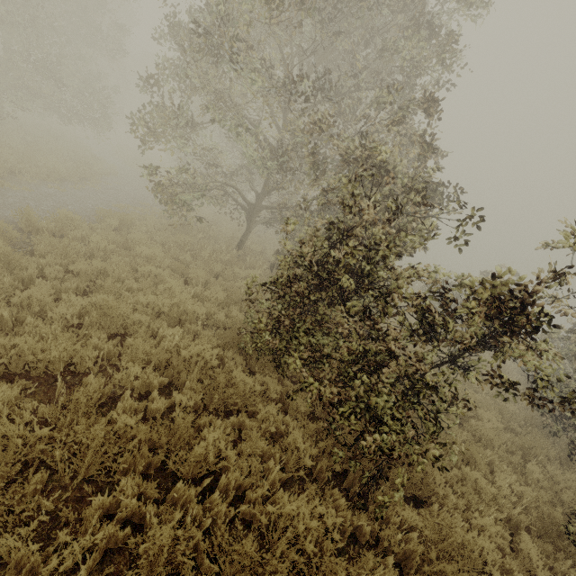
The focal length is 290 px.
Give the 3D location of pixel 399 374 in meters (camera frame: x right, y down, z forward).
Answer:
(1.51, 1.18, 3.91)

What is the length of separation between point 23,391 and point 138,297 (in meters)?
2.64

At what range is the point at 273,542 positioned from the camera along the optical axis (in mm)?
3371

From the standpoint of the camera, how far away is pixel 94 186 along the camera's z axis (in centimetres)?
1378

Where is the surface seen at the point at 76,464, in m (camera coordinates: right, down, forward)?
(-2.45, 2.05, 3.34)

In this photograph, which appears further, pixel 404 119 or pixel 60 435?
pixel 404 119

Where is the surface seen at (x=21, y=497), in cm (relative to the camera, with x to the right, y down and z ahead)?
(-258, 203, 279)

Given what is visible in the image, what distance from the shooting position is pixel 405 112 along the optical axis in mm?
6105

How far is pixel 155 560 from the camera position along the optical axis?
262cm

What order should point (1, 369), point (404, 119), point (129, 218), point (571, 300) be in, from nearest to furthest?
point (1, 369)
point (404, 119)
point (129, 218)
point (571, 300)

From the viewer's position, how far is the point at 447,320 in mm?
3729

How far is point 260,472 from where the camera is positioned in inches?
165

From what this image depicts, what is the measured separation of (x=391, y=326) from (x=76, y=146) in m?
24.1

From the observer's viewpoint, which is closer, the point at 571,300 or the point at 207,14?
the point at 207,14

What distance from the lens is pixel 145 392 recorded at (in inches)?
181

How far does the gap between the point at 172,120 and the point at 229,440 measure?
8.94 metres

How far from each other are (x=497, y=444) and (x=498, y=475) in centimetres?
79

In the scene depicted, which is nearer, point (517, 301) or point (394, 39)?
point (517, 301)

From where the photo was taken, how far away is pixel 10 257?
18.2 feet

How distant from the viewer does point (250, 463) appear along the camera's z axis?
4.21 metres

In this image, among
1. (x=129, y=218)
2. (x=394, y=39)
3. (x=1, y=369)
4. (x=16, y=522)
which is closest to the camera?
(x=16, y=522)

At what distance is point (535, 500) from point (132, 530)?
6.78 metres

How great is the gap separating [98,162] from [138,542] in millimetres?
21044
